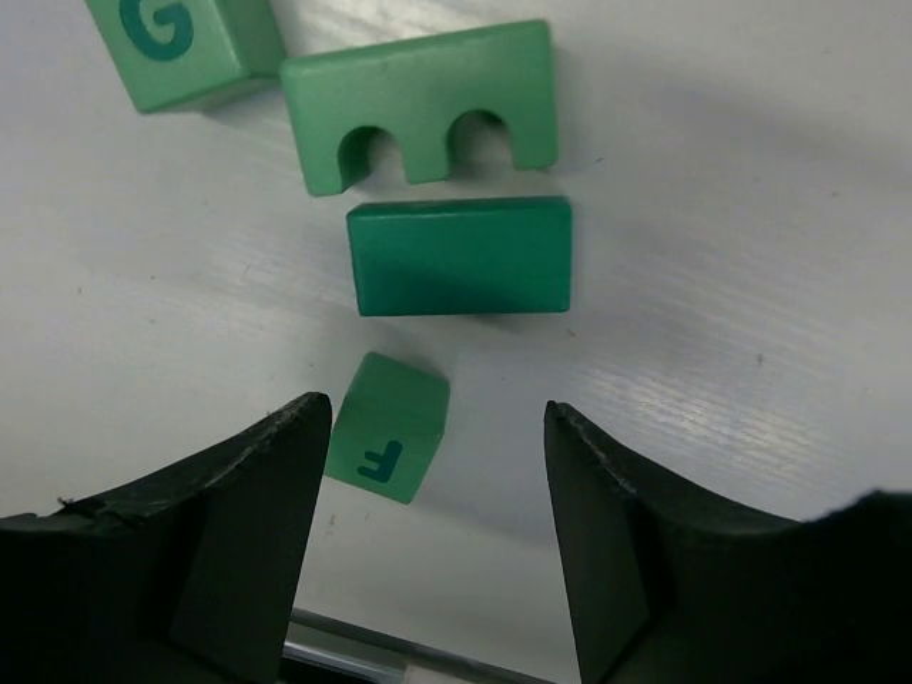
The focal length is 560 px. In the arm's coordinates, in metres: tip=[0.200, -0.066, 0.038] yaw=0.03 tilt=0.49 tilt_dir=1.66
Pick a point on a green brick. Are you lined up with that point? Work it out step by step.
Green brick: at (188, 53)
Going straight down, the gripper lands at: (440, 361)
Offset right in the picture ≈ -0.052 m
Offset up in the picture ≈ 0.085 m
Picture right, in the arm's axes = (cos(yaw), sin(yaw)) = (cos(0.03), sin(0.03)) = (1.000, 0.030)
Picture up, in the arm's axes = (-sin(yaw), cos(yaw)) = (-0.030, 1.000)
Move = offset right · picture right + offset up · picture up = -0.052 · (1.000, 0.030) + 0.085 · (-0.030, 1.000) = (-0.055, 0.083) m
Target = tip + move = (0.200, -0.066) + (-0.055, 0.083) = (0.145, 0.017) m
Distance to move = √((-0.055)² + 0.083²) = 0.100 m
Lined up (within 0.02 m)? 0.100 ≥ 0.02, so no
